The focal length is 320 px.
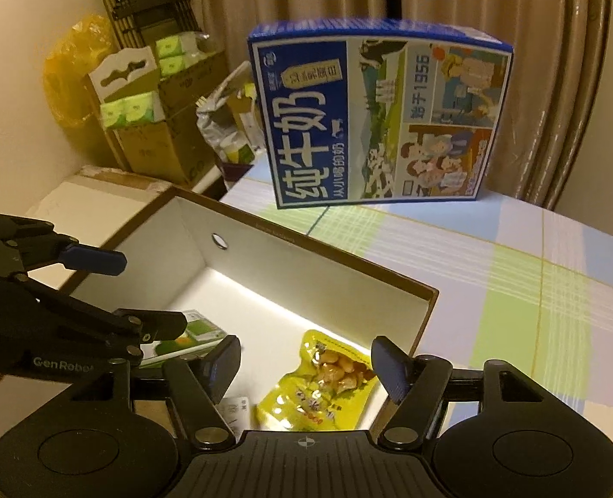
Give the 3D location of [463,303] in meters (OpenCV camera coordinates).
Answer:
(0.159, 0.054, 0.297)

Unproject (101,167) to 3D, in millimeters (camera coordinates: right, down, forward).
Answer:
(-886, -364, 1165)

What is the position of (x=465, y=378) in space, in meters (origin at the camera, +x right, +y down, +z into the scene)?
(0.045, 0.036, 0.078)

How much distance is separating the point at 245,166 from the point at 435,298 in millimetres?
831

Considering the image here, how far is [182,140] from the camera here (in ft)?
3.069

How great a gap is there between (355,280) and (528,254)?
267 millimetres

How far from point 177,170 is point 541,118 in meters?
1.288

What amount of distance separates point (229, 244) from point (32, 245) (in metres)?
0.174

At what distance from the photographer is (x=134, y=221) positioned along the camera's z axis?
0.825 ft

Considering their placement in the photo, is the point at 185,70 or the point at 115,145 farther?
the point at 115,145

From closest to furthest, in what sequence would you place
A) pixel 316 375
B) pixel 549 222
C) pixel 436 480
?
pixel 436 480
pixel 316 375
pixel 549 222

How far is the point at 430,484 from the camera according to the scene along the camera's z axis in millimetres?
41

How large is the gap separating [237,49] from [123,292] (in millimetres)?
1478

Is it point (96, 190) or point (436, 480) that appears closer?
point (436, 480)

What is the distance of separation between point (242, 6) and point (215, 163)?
0.838 meters

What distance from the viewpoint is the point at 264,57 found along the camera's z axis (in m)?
0.264

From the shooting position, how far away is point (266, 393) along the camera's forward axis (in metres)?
0.252

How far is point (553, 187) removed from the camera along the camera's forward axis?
101.1 centimetres

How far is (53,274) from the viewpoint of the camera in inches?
30.84

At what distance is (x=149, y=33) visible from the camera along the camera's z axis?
3.778 ft

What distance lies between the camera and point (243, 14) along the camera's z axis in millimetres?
1186

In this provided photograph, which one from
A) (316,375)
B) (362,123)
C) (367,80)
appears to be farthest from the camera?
(362,123)

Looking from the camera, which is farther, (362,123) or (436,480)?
(362,123)
